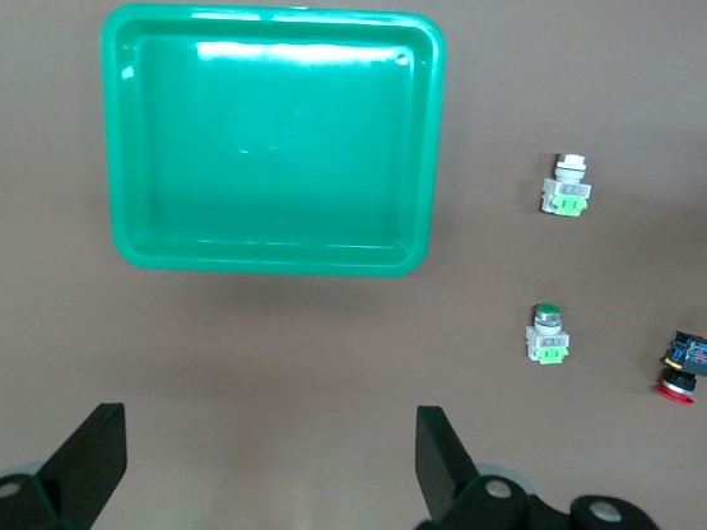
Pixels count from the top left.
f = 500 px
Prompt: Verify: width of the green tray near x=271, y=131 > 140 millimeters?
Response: yes

